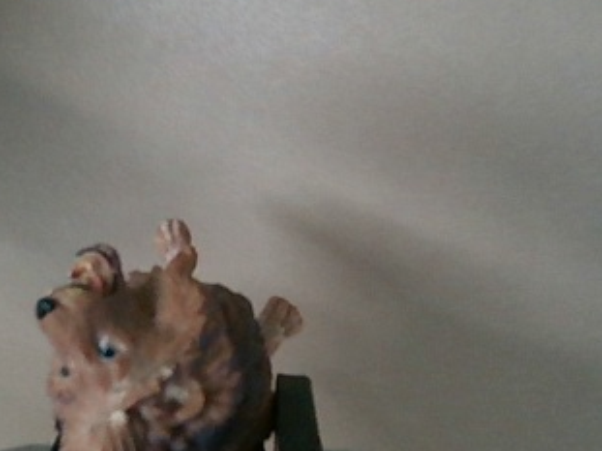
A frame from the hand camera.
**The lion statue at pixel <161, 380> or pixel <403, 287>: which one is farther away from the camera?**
pixel <403, 287>

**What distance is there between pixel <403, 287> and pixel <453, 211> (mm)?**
30 mm

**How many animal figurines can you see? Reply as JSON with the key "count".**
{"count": 1}

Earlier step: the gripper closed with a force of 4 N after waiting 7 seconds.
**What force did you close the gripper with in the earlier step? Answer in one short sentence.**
I closed the gripper with a force of 4 N.

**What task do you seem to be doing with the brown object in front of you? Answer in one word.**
Grasping

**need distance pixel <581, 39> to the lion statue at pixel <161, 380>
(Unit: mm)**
176 mm

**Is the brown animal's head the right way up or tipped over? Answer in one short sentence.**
Its head is tipped over, with the nose above the eyes.

